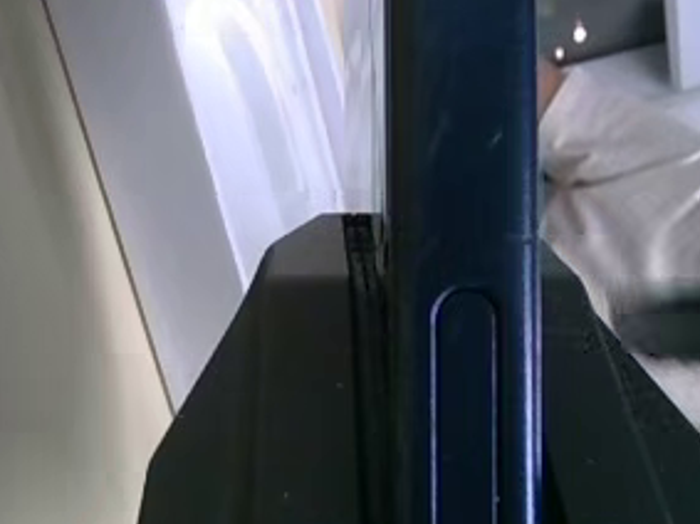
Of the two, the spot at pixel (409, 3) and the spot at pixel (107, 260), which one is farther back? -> spot at pixel (107, 260)
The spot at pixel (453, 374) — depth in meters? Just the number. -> 0.06
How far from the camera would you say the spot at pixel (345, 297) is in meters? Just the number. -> 0.07
